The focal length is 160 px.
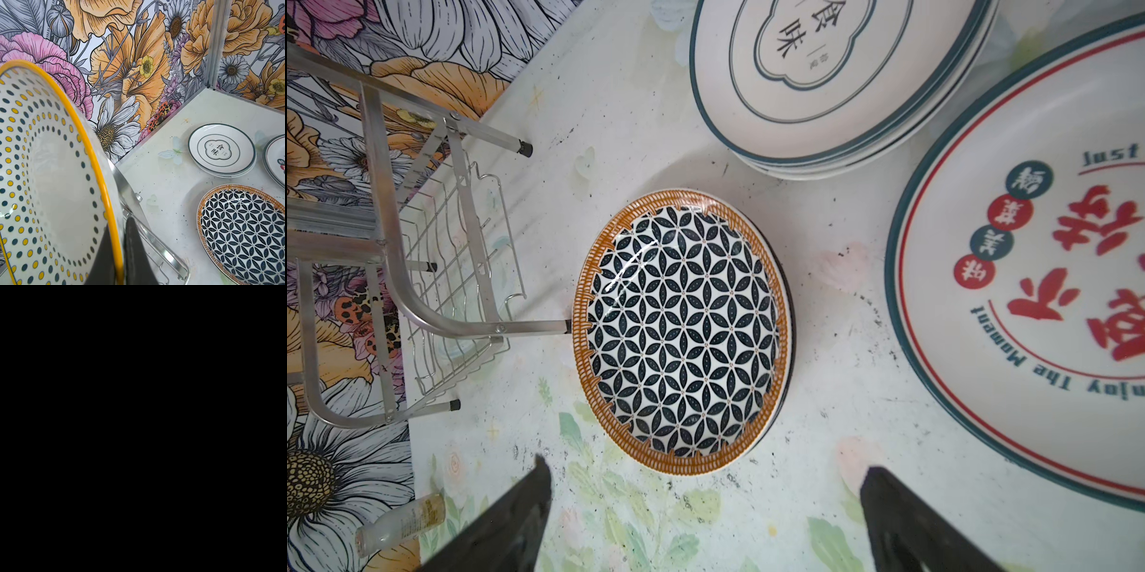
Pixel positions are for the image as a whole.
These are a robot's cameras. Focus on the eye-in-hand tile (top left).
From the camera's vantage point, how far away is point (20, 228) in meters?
0.16

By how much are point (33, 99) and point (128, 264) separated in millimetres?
132

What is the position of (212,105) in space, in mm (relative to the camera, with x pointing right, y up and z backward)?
(280, 142, -698)

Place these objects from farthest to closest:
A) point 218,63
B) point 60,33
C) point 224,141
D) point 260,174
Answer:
1. point 218,63
2. point 224,141
3. point 260,174
4. point 60,33

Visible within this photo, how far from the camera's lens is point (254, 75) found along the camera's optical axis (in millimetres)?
672

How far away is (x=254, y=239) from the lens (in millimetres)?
414

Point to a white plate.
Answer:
(47, 172)

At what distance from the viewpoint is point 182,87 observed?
27.45 inches

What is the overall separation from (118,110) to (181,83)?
1.046 feet

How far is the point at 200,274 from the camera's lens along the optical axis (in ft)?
1.31

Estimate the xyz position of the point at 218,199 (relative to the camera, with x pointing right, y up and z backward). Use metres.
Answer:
(0.198, -0.140, -0.461)

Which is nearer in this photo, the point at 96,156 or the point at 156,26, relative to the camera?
the point at 96,156

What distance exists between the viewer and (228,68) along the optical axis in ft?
2.37

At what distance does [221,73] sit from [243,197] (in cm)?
52.4

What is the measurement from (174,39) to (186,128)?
0.967 feet

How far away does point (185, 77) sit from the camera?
672 mm

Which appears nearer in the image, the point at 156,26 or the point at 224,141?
the point at 156,26

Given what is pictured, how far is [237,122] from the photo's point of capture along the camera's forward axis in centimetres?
62.9
